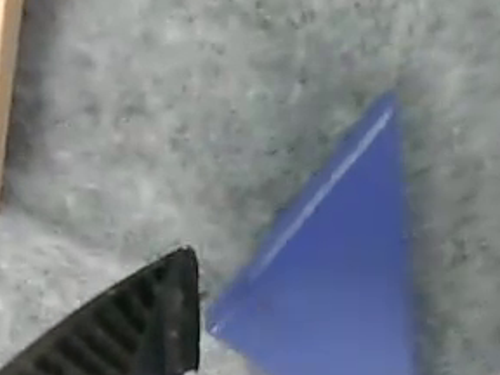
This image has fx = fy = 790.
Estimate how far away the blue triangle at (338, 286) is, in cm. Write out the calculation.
Actual size ≈ 3.2 cm
Opposite edges: (221, 295), (411, 282)
Size in pixels = sqrt((411 - 221)^2 + (295 - 282)^2) = 190 px
Depth = focal length * actual size / size in pixels = 790 * 3.2 / 190 = 13.3 cm
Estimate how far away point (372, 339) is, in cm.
13.1
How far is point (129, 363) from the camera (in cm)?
10.0
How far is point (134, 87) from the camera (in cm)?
12.4
